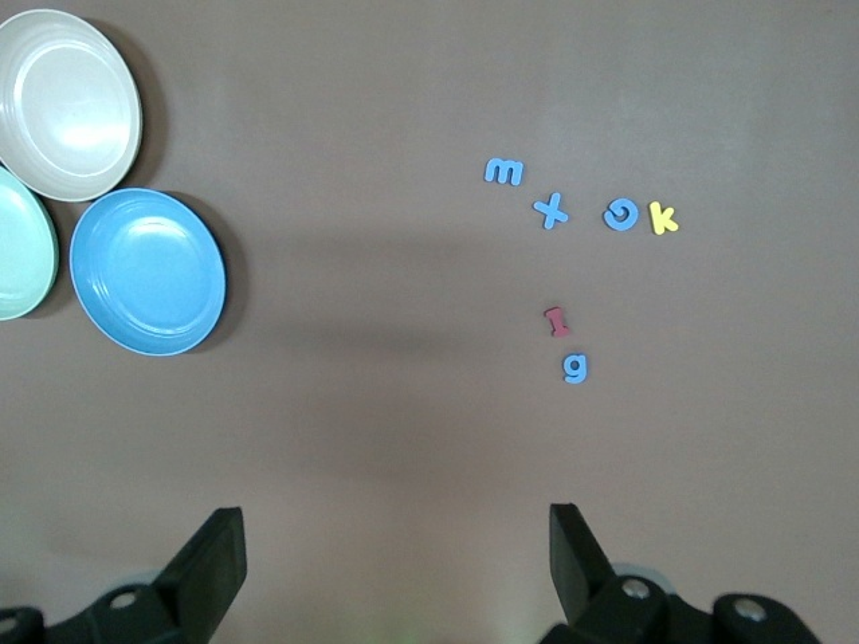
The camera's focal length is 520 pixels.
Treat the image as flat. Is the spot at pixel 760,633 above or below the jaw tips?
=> below
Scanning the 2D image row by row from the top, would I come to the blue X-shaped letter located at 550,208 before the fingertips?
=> yes
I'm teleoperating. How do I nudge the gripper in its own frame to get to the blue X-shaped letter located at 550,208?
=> 13.7cm right; 13.5cm up; 39.1cm forward
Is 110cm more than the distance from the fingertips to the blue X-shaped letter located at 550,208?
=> yes
